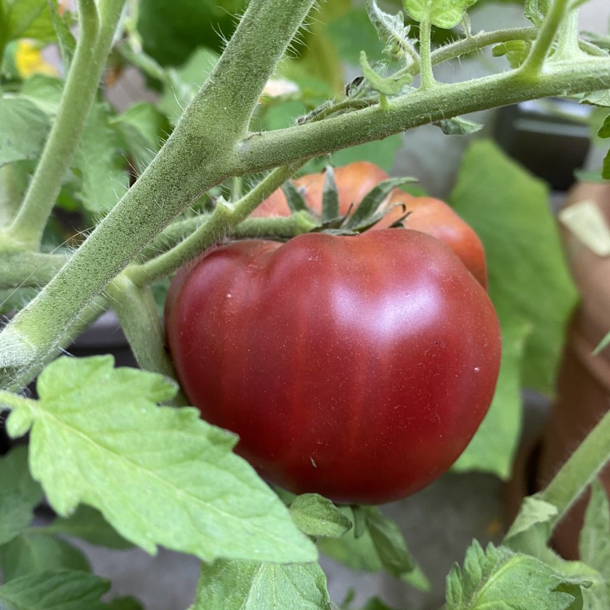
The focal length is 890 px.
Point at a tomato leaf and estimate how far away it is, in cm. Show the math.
Location: (151, 466)
Edge pixels: (39, 395), (312, 559)
Apparent size = √((312 − 39)² + (559 − 395)²) = 318 px
Actual size ≈ 6.9 cm
Depth = focal length × actual size / apparent size = 890 × 6.9 / 318 = 19.3 cm
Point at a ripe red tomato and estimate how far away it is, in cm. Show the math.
Location: (338, 358)
Edge pixels: (165, 319), (492, 389)
Apparent size = √((492 − 165)² + (389 − 319)²) = 334 px
Actual size ≈ 9.6 cm
Depth = focal length × actual size / apparent size = 890 × 9.6 / 334 = 25.6 cm
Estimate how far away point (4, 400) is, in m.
0.205
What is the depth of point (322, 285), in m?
0.248
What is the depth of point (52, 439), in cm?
19.5
